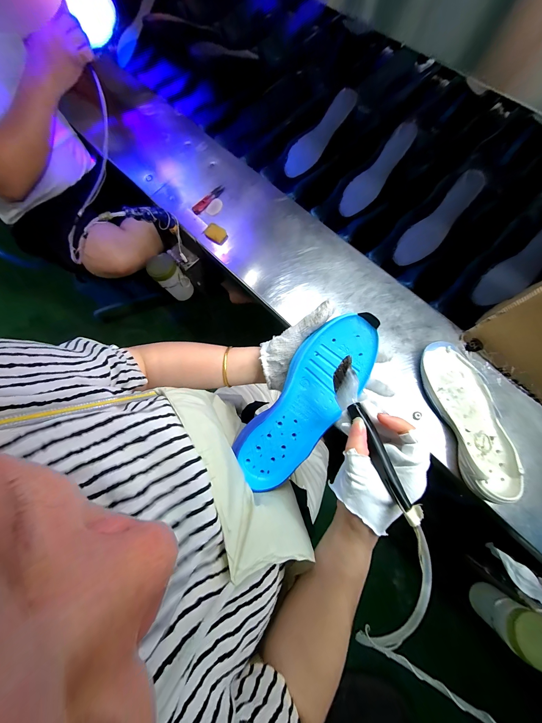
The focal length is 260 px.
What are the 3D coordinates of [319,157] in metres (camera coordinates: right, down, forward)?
(0.132, -0.554, 0.710)

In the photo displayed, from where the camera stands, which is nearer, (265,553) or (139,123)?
(265,553)

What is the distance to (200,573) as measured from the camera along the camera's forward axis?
198mm

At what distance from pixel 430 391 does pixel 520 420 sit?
0.171 meters

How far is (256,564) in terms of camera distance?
0.220 meters

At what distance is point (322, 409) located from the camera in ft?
1.098

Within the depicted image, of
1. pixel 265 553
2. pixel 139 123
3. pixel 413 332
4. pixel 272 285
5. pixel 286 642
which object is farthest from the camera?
pixel 139 123

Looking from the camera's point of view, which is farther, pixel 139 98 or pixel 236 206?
pixel 139 98

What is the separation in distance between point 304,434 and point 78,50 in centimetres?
88.7

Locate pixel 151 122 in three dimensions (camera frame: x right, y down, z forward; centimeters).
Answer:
(-36.2, -72.4, 79.1)

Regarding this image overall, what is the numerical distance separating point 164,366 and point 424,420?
1.577 ft

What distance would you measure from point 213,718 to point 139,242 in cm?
87.9

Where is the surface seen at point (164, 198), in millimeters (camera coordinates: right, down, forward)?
(-293, -448, 715)

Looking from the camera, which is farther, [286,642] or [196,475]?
[286,642]

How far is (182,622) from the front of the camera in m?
0.182

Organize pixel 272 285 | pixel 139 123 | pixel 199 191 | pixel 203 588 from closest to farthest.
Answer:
pixel 203 588
pixel 272 285
pixel 199 191
pixel 139 123

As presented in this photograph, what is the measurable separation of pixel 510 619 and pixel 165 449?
2.226ft

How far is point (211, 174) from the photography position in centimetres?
70.8

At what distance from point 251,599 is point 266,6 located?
155.1cm

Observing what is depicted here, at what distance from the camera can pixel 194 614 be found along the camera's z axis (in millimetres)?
188

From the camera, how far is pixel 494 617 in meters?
0.495

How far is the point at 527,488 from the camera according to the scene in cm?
45.9

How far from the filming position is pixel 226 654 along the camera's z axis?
196 mm
